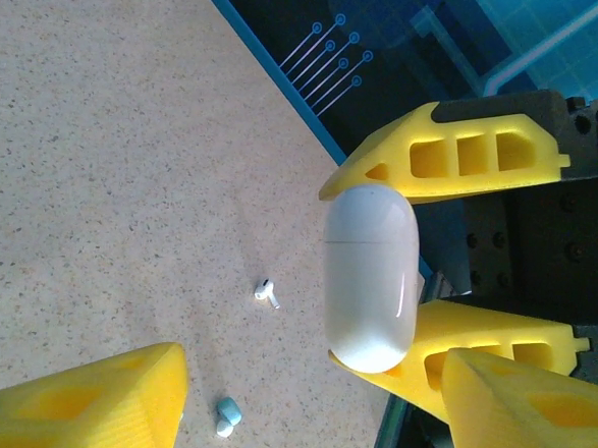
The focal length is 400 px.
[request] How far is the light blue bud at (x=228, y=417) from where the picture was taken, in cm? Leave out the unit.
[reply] 30.6
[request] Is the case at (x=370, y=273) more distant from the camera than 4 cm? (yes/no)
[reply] yes
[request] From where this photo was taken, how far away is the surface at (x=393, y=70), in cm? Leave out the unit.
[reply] 62.8
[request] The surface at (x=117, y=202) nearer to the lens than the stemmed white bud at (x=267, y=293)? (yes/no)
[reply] yes
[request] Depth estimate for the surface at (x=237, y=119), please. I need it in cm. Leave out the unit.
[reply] 52.8
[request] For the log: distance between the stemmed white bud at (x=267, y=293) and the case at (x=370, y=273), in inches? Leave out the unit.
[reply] 13.0
